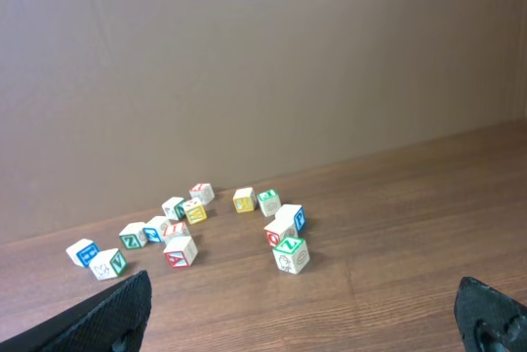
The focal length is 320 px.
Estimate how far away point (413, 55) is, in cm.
57.5
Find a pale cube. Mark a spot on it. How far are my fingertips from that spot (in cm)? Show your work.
Where the fingertips would meet: at (302, 291), depth ≈ 9.5 cm
Pale cube: at (292, 257), depth ≈ 37.1 cm
Forward = object depth - fingertip depth = 37.1 - 9.5 = 27.6 cm
Right of the fingertips ≈ -1.3 cm
Down from the fingertips ≈ 6.2 cm
Straight-line distance = √(forward² + right² + down²) = √(27.6² + (-1.3)² + 6.2²) = 28.3 cm
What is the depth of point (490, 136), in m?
0.61
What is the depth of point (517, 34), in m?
0.58
